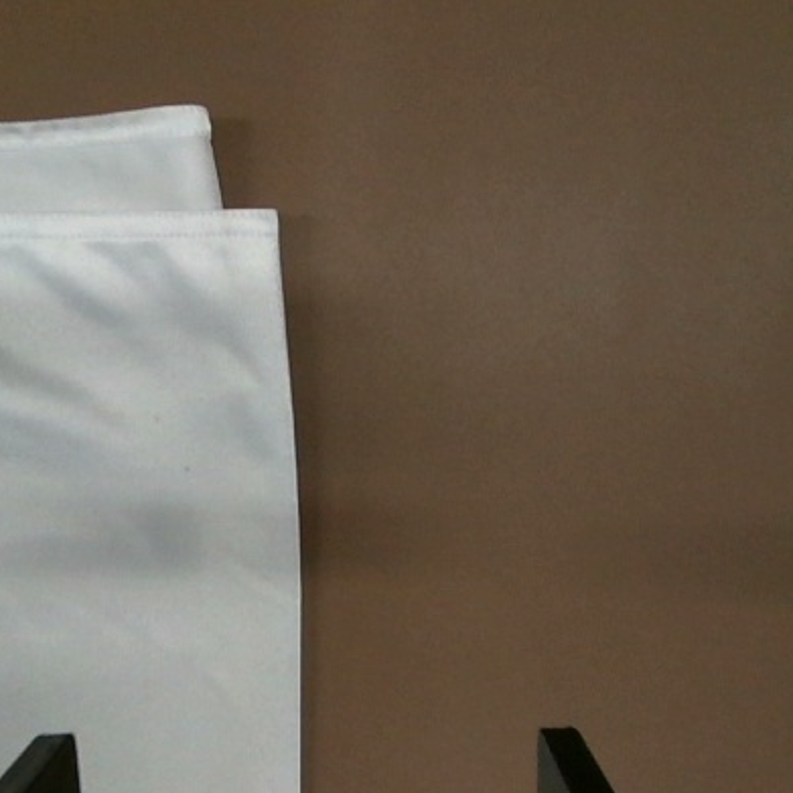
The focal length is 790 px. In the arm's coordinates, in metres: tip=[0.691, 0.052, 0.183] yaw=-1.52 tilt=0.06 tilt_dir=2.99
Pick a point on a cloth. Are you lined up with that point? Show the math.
Cloth: pixel (5, 453)
Where the gripper would land: (339, 519)
Error right in the picture ≈ -0.145 m
Error up in the picture ≈ 0.032 m
Picture right, in the arm's axes = (cos(yaw), sin(yaw)) = (cos(-1.52), sin(-1.52)) = (0.051, -0.999)
Picture up, in the arm's axes = (-sin(yaw), cos(yaw)) = (0.999, 0.051)
Move = error right · picture right + error up · picture up = -0.145 · (0.051, -0.999) + 0.032 · (0.999, 0.051) = (0.025, 0.146) m
New position = tip + move = (0.691, 0.052) + (0.025, 0.146) = (0.716, 0.198) m
Length of the move = √(0.025² + 0.146²) = 0.148 m
Lined up (within 0.02 m)? 0.148 ≥ 0.02, so no
